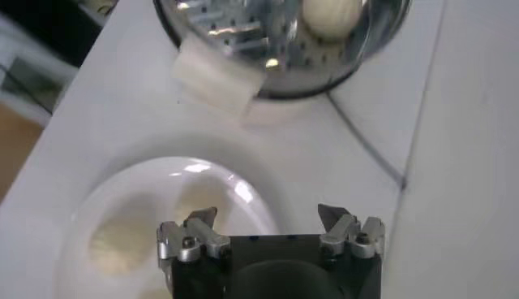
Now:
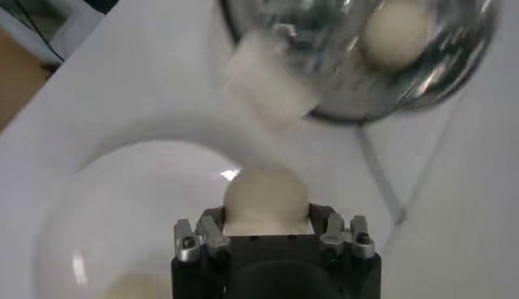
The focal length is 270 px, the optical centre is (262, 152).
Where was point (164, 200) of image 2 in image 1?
[171, 212]
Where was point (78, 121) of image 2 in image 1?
[78, 160]
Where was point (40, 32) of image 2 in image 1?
[43, 104]
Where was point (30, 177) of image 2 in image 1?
[47, 221]
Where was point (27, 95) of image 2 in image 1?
hidden
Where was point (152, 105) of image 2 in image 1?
[140, 129]
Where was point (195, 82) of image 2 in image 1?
[174, 98]
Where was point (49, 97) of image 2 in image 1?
[48, 146]
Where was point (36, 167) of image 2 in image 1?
[50, 211]
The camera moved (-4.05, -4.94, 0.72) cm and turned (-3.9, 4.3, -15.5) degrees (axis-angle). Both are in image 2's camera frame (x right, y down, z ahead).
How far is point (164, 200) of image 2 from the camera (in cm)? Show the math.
Same point in image 1: (171, 212)
Lens distortion: small
Corrected for the turn = (171, 212) rotated by (3.9, -4.3, 15.5) degrees = (138, 165)
Shift in y = 165 - 200 = -35 px
Pixels from centre = 165 - 152 = 13 px
Depth = (focal length * move down - pixels from centre * move ahead) / shift = (270 * (-4.94) - 13 * 0.72) / (-35) = (-1333.8 - 9.36) / (-35) = -1343.16 / (-35) = 38.4 cm
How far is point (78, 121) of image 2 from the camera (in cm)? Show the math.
Same point in image 1: (78, 160)
Lens distortion: small
Corrected for the turn = (78, 160) rotated by (3.9, -4.3, 15.5) degrees = (53, 86)
Shift in y = 86 - 121 = -35 px
Pixels from centre = 86 - 152 = -66 px
Depth = (focal length * move down - pixels from centre * move ahead) / shift = (270 * (-4.94) - (-66) * 0.72) / (-35) = (-1333.8 - (-47.52)) / (-35) = -1286.28 / (-35) = 36.8 cm
